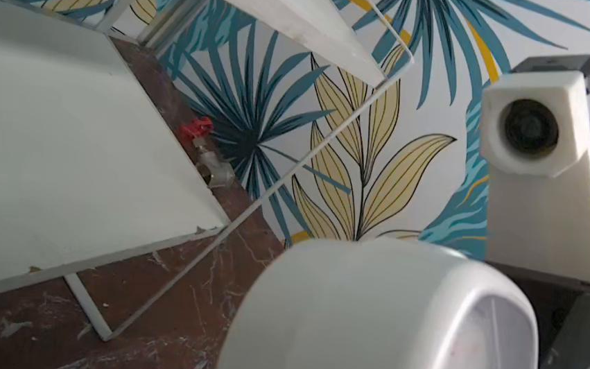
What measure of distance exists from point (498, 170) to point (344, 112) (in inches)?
25.45

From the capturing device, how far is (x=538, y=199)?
16.5 centimetres

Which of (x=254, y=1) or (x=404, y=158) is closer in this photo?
(x=254, y=1)

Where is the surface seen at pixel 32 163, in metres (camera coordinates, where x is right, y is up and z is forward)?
(-0.143, 0.011, 0.292)

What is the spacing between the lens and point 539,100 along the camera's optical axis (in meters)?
0.148

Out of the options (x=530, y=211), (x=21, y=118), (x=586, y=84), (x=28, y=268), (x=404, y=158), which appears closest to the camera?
(x=586, y=84)

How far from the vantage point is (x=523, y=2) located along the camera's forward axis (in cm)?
67.4

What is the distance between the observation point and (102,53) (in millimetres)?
423

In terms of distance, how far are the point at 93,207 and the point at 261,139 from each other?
585 millimetres

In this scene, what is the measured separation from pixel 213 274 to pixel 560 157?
52.9cm

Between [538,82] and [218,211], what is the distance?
0.983 ft

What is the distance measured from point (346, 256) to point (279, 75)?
0.796 m

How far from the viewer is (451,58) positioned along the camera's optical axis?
2.380ft

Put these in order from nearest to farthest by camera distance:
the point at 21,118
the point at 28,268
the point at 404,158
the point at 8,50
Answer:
the point at 28,268 → the point at 21,118 → the point at 8,50 → the point at 404,158

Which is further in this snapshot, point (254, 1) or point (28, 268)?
point (28, 268)

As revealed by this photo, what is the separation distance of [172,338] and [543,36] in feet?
2.101

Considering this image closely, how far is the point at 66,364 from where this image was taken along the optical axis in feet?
1.370

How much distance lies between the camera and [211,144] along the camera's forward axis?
0.823 m

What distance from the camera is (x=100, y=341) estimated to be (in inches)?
17.79

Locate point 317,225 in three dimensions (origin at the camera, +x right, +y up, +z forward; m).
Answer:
(0.047, -0.069, 0.843)

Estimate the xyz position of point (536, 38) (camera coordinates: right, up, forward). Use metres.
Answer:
(0.374, 0.211, 0.668)

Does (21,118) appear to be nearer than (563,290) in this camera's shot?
No

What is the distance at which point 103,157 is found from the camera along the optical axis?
341 millimetres
